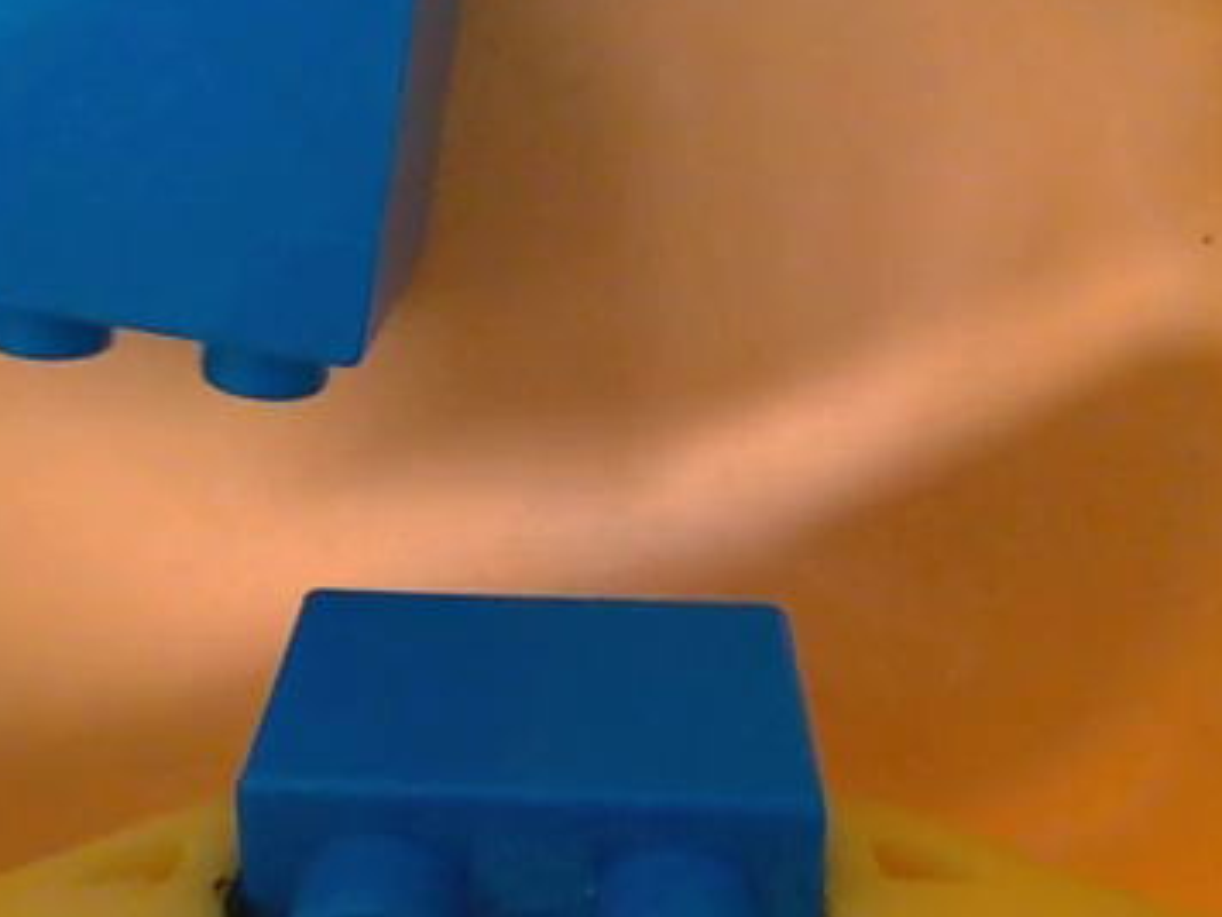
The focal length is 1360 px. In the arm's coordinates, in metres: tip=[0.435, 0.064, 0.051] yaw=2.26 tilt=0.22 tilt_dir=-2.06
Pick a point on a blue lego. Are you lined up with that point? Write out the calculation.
Blue lego: at (530, 839)
Where the gripper would land: (531, 865)
Offset right in the picture ≈ 0.002 m
Offset up in the picture ≈ 0.013 m
Picture right, in the arm's axes = (cos(yaw), sin(yaw)) = (cos(2.26), sin(2.26)) = (-0.636, 0.772)
Picture up, in the arm's axes = (-sin(yaw), cos(yaw)) = (-0.772, -0.636)
Move = offset right × picture right + offset up × picture up = 0.002 × (-0.636, 0.772) + 0.013 × (-0.772, -0.636) = (-0.011, -0.007) m
New position = tip + move = (0.435, 0.064) + (-0.011, -0.007) = (0.424, 0.057) m
Length of the move = √((-0.011)² + (-0.007)²) = 0.013 m
Lined up (within 0.02 m)? 0.013 < 0.02, so yes
